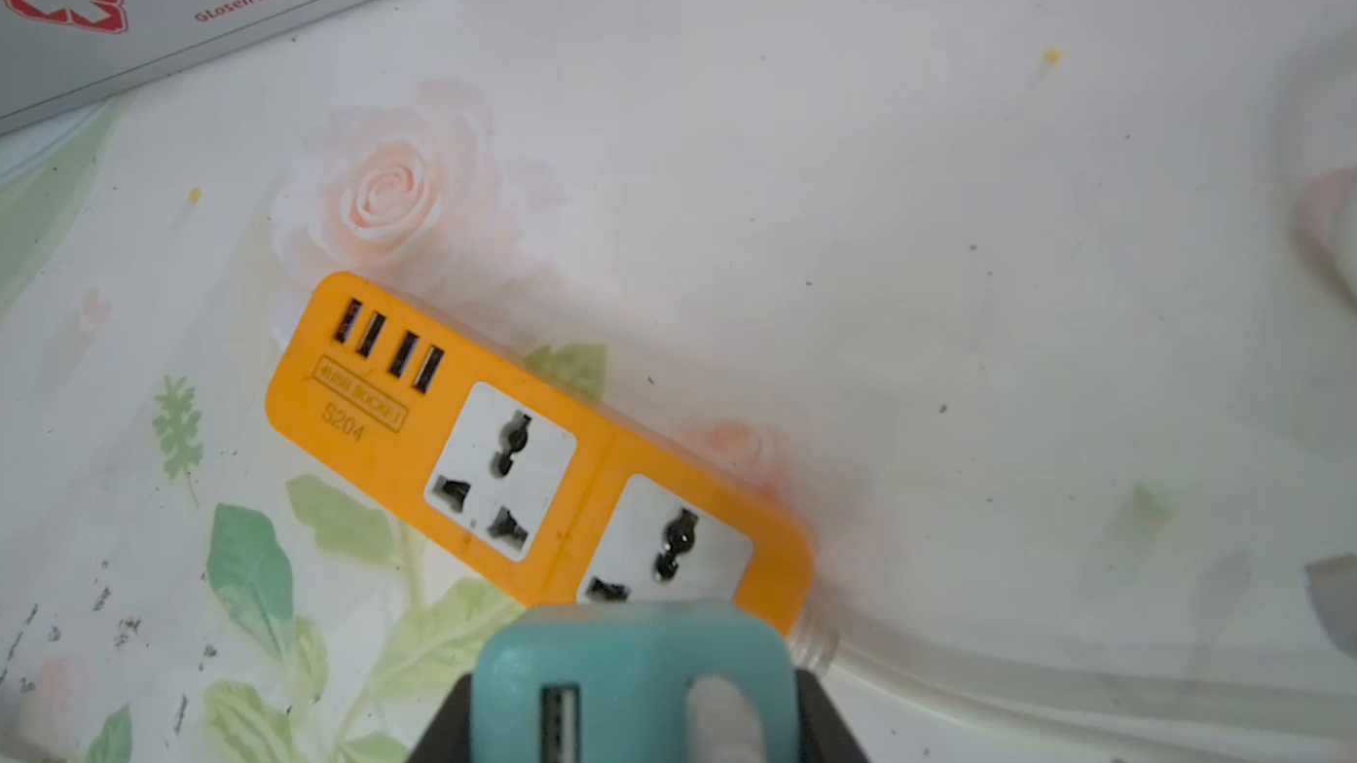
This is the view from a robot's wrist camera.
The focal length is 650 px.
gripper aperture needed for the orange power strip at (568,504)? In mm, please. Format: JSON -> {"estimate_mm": 49}
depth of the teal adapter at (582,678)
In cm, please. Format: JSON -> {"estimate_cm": 8.6}
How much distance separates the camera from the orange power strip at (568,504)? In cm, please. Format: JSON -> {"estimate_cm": 16.7}
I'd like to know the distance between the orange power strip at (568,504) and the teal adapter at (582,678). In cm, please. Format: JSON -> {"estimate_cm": 8.2}
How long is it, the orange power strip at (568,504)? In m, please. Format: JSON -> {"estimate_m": 0.158}
